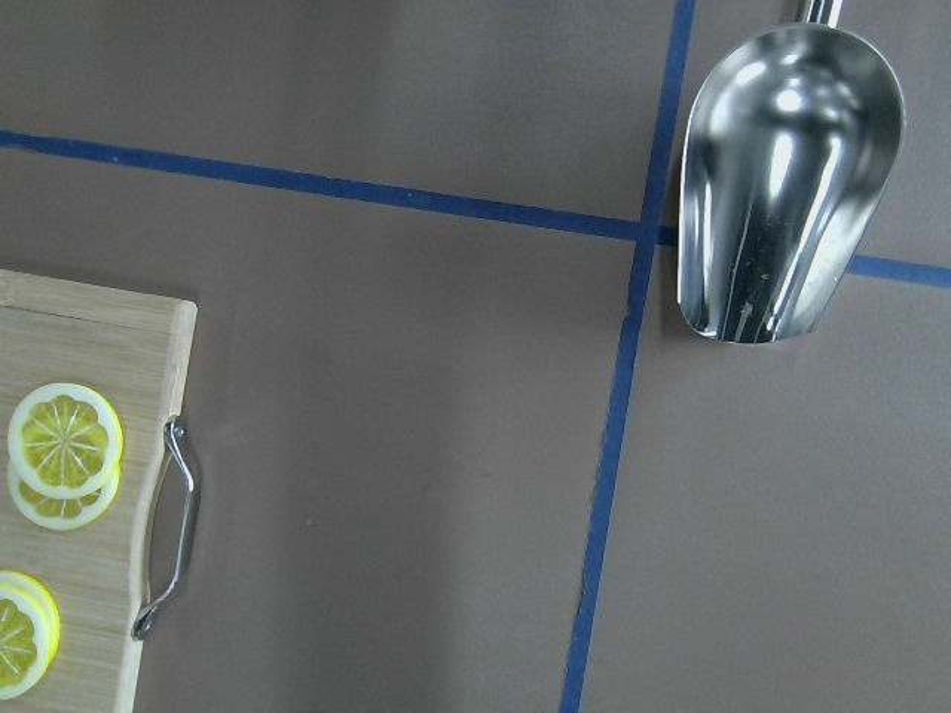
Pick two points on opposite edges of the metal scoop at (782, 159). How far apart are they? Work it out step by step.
True size ~ 14.7 cm
Opposite edges: (711, 336), (836, 29)
Size in pixels = sqrt((836 - 711)**2 + (336 - 29)**2) = 331 px
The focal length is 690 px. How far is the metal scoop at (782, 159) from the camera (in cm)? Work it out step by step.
Distance = focal length * true size / size in pixels = 690 * 14.7 / 331 = 30.6 cm
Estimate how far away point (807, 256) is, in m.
0.326
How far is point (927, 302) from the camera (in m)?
0.346
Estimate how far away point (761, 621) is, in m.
0.351
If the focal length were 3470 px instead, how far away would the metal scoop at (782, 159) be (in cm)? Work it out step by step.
Distance = focal length * true size / size in pixels = 3470 * 14.7 / 331 = 154.1 cm
